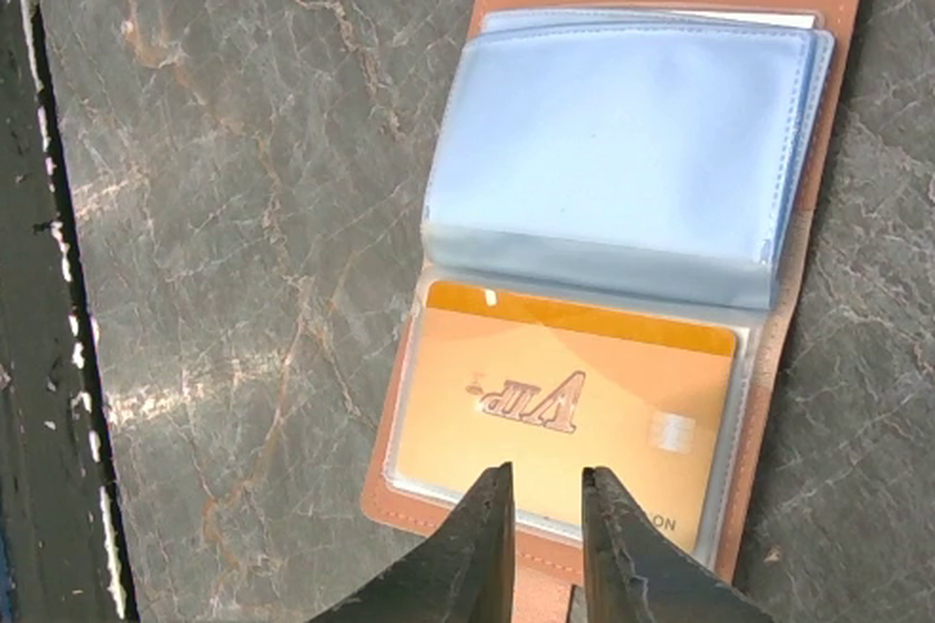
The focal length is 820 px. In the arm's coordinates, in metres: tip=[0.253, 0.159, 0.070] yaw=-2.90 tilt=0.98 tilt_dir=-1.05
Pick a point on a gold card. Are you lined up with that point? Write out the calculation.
Gold card: at (555, 386)
Where the gripper would land if lowered straight down: (645, 465)
Gap right in the image ≈ -0.019 m
Gap up in the image ≈ 0.020 m
Image right, in the arm's axes = (cos(yaw), sin(yaw)) = (cos(-2.90), sin(-2.90)) = (-0.971, -0.239)
Image up, in the arm's axes = (-sin(yaw), cos(yaw)) = (0.239, -0.971)
Move = gap right × image right + gap up × image up = -0.019 × (-0.971, -0.239) + 0.020 × (0.239, -0.971) = (0.023, -0.015) m
Goal = tip + move = (0.253, 0.159) + (0.023, -0.015) = (0.276, 0.144) m
Length of the move = √(0.023² + (-0.015)²) = 0.027 m
Lined up (within 0.02 m)? 0.027 ≥ 0.02, so no
